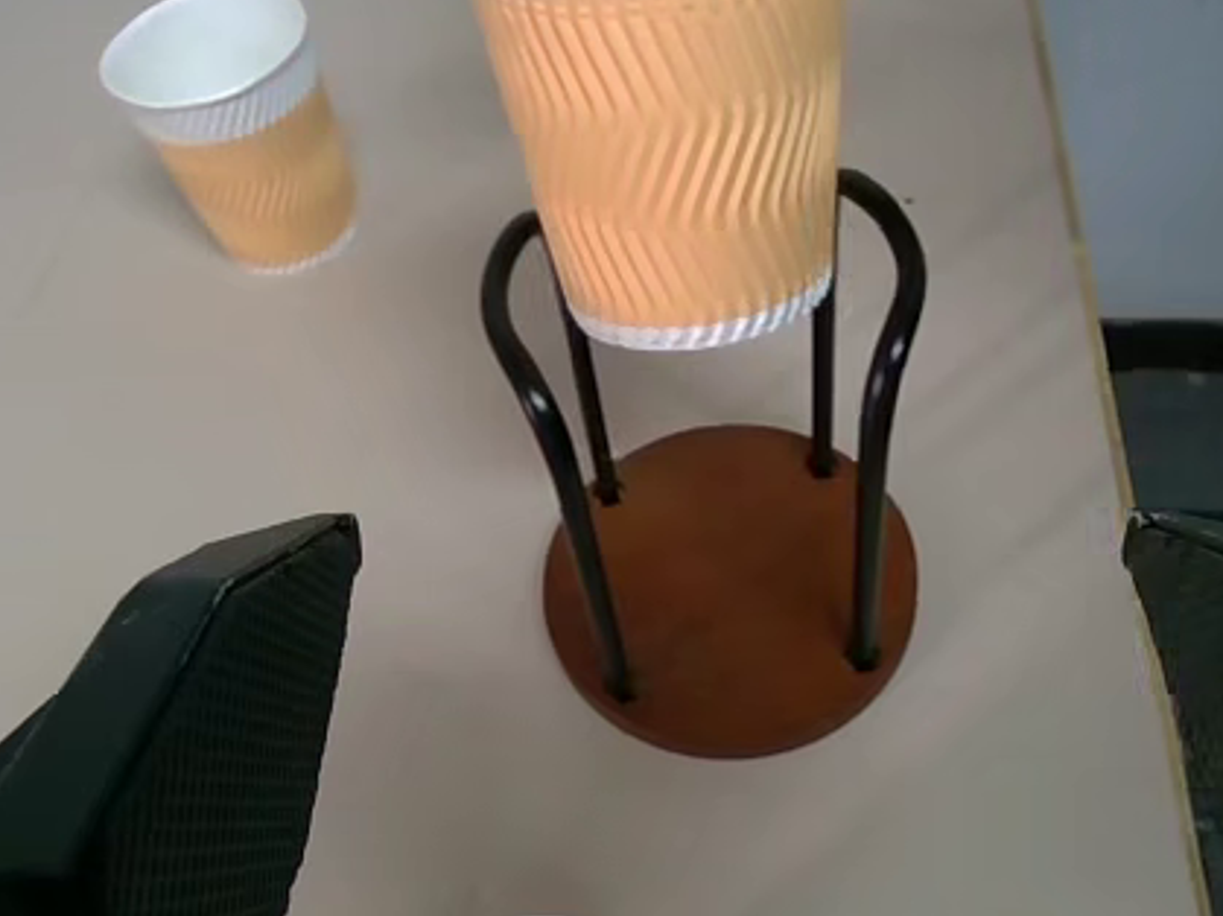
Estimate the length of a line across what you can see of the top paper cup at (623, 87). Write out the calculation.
True size ≈ 6.0 cm
Endpoints: (505, 110), (837, 47)
Size in the image = √((837 − 505)² + (110 − 47)²) = 338 px
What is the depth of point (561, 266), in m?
0.233
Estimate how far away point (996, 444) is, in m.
0.341
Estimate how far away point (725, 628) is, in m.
0.315
